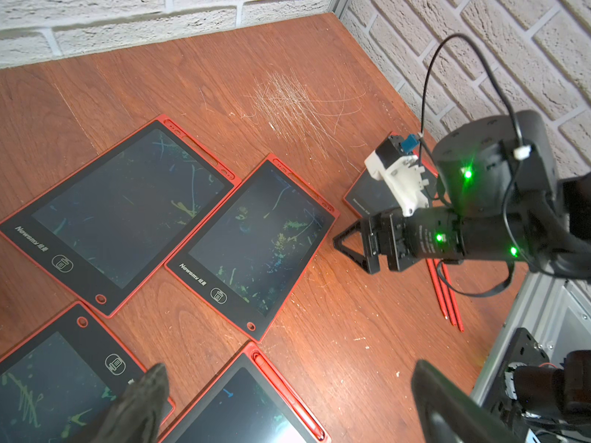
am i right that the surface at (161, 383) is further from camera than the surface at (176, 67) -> No
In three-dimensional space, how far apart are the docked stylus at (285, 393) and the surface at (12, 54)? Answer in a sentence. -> The distance is about 52.5 centimeters.
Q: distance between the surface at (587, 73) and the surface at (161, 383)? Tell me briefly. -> Approximately 64.5 centimeters.
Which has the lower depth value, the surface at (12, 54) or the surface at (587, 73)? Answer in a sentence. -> The surface at (12, 54) is closer.
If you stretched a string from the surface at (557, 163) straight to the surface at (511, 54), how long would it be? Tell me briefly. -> Estimated: 20.1 centimeters.
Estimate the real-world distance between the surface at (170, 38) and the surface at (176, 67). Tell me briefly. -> roughly 6.8 centimeters
